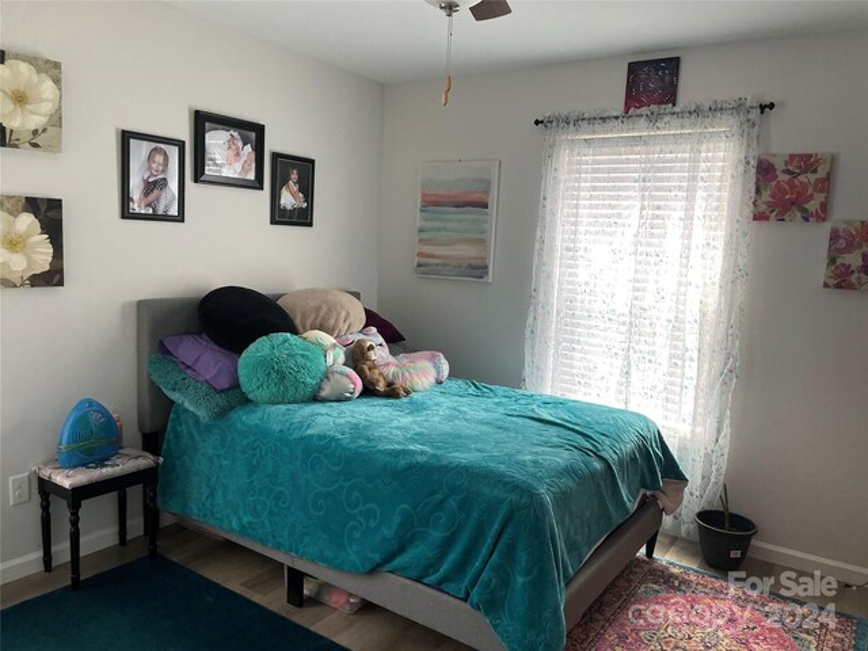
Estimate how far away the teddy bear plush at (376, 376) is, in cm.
327.1
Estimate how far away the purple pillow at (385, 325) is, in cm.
394.4
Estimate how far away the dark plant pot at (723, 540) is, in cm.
315.8
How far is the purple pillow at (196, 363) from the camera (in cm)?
301.0
